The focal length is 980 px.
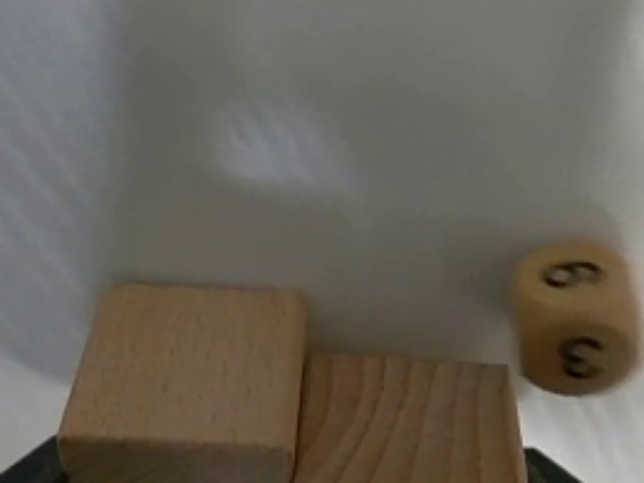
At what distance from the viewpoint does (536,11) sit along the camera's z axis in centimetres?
11.1

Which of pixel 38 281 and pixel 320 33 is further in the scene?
pixel 38 281

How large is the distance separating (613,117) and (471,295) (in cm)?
3.3

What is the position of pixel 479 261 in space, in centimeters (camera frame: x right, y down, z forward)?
(2.1, 0.3, 13.4)

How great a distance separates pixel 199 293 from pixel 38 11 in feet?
0.145

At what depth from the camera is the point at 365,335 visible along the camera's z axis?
0.144 metres

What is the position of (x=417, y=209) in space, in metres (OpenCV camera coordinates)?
(0.013, -0.004, 0.129)

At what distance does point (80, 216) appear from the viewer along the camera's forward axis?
135 millimetres

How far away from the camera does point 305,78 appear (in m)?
0.119

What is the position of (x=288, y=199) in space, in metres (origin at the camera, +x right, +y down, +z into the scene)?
(-0.004, -0.005, 0.130)

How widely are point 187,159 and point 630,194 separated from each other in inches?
2.24

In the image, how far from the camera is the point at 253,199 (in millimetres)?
131

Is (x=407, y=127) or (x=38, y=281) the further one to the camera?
(x=38, y=281)

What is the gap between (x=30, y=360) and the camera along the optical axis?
0.154m

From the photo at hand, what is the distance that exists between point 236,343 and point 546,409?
0.172 ft

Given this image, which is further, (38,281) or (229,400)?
(38,281)

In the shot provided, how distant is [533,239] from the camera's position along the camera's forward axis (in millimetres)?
131

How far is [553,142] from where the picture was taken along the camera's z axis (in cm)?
12.1

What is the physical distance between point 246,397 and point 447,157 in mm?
39

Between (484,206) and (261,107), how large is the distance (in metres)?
0.032

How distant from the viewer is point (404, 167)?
0.413 ft
